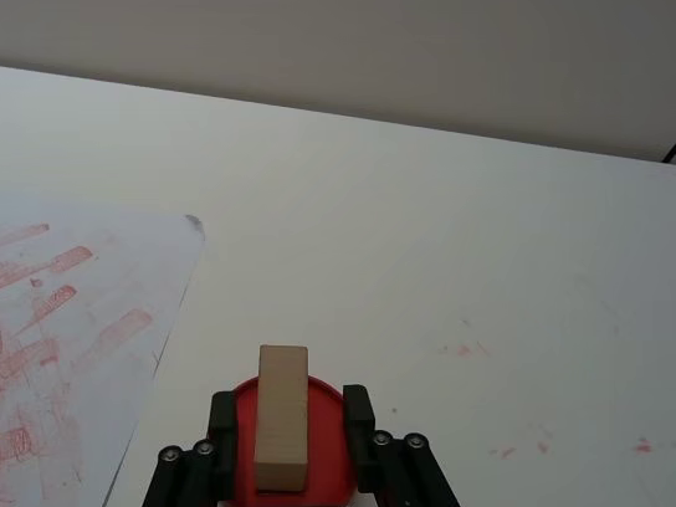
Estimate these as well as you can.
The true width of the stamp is 16mm.
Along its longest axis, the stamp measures 47mm.
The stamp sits 158mm from the camera.
